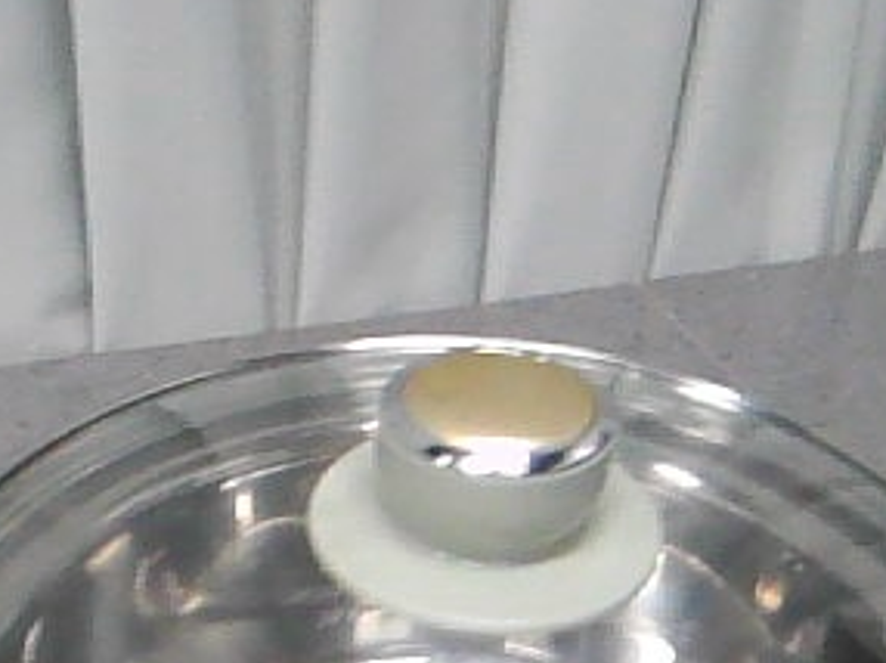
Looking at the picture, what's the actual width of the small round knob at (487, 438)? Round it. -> 4 cm
